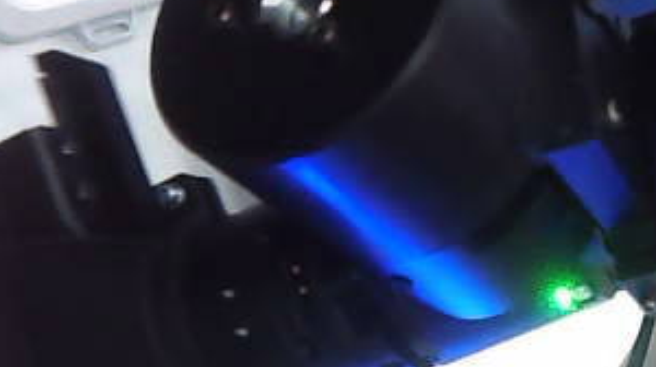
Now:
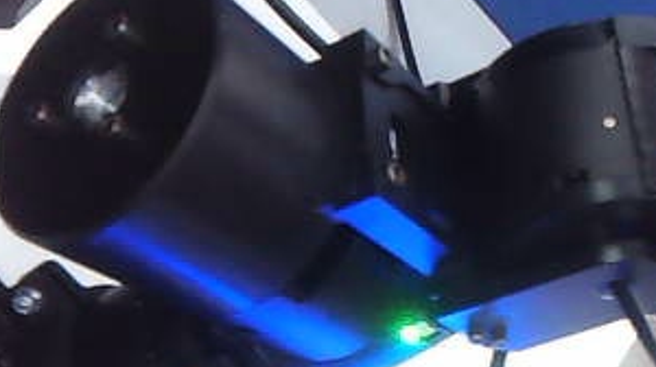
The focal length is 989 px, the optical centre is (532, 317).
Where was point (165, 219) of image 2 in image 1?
moved
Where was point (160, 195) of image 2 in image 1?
moved
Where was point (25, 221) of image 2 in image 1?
moved
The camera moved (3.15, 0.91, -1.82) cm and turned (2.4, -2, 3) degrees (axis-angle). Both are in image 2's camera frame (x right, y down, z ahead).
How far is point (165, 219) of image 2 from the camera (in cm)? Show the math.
In image 1: it moved, so can't triangulate
Depth by eye ≈ 19.1 cm
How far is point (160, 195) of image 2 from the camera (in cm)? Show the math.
In image 1: it moved, so can't triangulate
Depth by eye ≈ 18.8 cm
